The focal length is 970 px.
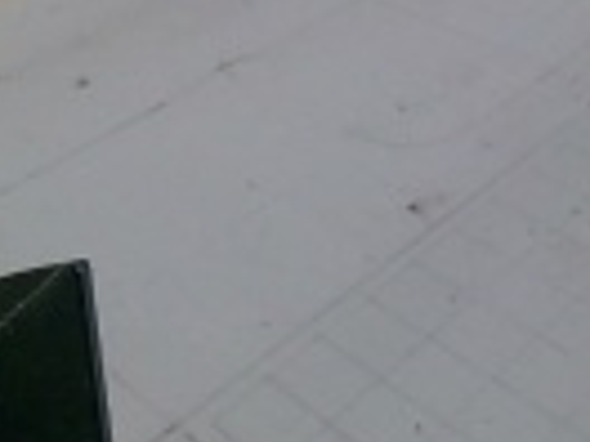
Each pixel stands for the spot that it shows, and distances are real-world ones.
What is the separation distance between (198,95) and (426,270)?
0.132 metres

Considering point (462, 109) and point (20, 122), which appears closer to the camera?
point (462, 109)

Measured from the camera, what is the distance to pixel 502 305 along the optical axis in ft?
0.911

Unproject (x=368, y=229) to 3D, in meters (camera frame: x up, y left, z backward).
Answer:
(-0.003, -0.025, -0.312)

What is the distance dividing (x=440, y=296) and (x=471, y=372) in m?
0.031

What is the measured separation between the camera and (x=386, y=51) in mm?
393

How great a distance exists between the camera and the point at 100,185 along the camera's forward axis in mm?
348

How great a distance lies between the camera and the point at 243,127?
36.5cm

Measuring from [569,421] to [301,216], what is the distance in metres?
0.116

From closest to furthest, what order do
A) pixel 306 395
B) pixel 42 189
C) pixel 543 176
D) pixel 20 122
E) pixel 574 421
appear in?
pixel 574 421, pixel 306 395, pixel 543 176, pixel 42 189, pixel 20 122

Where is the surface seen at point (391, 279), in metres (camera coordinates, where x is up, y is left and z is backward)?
(-0.018, -0.030, -0.293)

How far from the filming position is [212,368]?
0.907ft

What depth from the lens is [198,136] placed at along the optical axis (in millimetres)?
363

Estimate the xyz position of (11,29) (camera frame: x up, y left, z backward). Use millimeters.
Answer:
(81, 117, -441)

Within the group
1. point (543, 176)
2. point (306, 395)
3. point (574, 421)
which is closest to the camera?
point (574, 421)

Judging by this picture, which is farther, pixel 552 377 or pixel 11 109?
pixel 11 109

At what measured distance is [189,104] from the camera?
37.9 cm

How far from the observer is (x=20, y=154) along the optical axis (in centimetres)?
36.8

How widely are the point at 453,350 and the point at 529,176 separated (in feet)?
0.269

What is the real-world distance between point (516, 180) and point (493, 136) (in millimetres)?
27

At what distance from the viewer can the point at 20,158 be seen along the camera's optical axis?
1.202ft

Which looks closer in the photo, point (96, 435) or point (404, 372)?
point (96, 435)

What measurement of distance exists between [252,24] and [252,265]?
0.493 ft
